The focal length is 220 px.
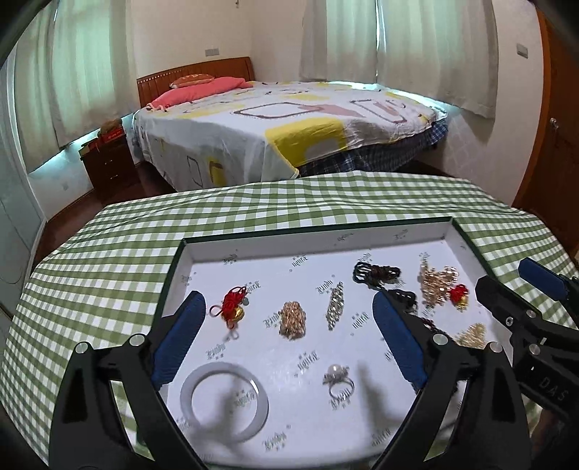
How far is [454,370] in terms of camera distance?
0.153ft

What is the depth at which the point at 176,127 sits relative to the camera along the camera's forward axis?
703 mm

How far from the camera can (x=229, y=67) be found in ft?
6.459

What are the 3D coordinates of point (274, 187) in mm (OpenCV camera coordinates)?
(-26, -79, 379)

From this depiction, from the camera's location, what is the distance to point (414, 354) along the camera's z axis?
6.4cm

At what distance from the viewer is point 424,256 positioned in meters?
0.231

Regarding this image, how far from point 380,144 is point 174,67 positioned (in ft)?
7.428

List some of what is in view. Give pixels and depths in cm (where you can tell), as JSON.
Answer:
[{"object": "pearl ring", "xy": [338, 378]}, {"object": "pale bangle", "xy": [224, 401]}, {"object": "red knot charm", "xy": [232, 307], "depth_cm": 18.5}, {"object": "white-lined box", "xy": [318, 240], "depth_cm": 23.8}, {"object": "dark nightstand", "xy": [109, 163], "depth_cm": 134.8}, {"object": "wooden door", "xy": [557, 127]}]

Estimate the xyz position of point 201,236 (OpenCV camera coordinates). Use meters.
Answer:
(-0.095, 0.004, 0.228)

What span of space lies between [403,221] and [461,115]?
1.502 metres

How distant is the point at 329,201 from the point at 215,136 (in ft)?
1.181

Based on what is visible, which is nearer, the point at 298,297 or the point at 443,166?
the point at 298,297

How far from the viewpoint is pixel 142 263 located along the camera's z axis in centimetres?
24.7

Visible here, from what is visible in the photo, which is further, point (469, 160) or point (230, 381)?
point (469, 160)

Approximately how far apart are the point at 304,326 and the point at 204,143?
0.562m

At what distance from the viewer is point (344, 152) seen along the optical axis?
51.5 cm

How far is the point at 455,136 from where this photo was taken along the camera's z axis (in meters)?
1.118

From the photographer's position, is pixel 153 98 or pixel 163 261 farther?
pixel 153 98
